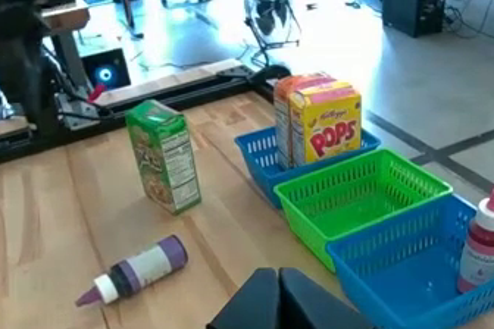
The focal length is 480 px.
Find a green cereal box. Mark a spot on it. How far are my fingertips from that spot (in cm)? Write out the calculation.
Where the fingertips would meet: pixel (286, 294), depth: about 10.9 cm
Green cereal box: pixel (162, 156), depth: about 54.3 cm
Forward = object depth - fingertip depth = 54.3 - 10.9 = 43.4 cm
Right of the fingertips: about -9.8 cm
Down from the fingertips: about -8.3 cm
Straight-line distance = sqrt(forward^2 + right^2 + down^2) = sqrt(43.4^2 + (-9.8)^2 + (-8.3)^2) = 45.3 cm
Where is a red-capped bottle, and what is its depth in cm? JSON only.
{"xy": [488, 237], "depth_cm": 39.0}
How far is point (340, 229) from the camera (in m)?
0.54
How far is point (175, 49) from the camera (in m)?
3.52
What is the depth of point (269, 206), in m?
0.59
